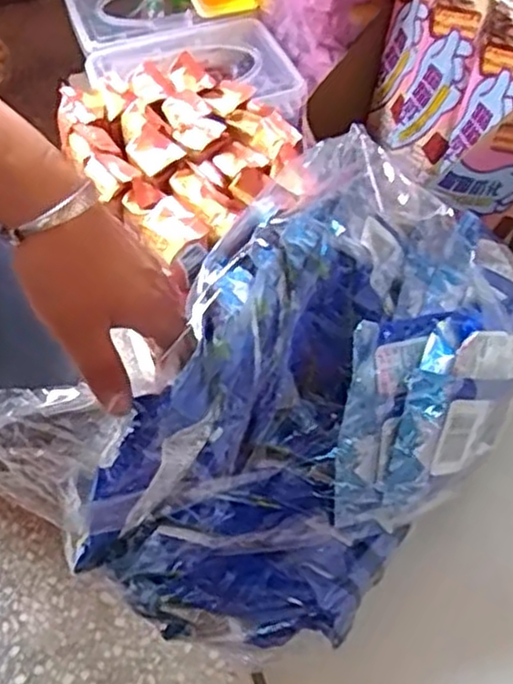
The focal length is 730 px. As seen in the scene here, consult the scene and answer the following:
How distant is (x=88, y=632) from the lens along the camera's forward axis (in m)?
0.615

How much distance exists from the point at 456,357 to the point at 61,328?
23.1 cm

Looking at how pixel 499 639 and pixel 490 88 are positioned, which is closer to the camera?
pixel 499 639

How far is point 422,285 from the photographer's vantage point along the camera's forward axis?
51.4 centimetres

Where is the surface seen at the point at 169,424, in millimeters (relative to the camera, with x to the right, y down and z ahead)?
(-43, 41, 358)

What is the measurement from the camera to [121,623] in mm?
618

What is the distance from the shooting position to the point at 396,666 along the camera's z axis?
48.9 cm

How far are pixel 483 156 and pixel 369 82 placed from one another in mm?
189

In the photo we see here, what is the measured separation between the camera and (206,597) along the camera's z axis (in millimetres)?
419

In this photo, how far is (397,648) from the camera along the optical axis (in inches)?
19.56

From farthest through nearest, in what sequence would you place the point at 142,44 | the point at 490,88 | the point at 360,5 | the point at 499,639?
the point at 142,44, the point at 360,5, the point at 490,88, the point at 499,639

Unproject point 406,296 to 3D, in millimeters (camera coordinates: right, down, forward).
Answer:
(103, -31, 502)

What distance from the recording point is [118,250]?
1.137 ft

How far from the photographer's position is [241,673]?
591mm

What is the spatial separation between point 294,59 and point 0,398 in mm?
495

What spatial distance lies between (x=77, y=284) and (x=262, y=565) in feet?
0.652

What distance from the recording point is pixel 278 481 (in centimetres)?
44.3

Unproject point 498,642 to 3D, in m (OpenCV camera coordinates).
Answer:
(0.163, 0.202, 0.496)

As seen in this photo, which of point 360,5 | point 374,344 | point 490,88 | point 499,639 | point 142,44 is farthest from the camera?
point 142,44

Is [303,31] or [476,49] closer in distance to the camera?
[476,49]

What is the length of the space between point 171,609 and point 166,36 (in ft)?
1.913

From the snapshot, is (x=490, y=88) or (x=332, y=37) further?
(x=332, y=37)

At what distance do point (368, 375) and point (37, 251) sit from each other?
8.03 inches
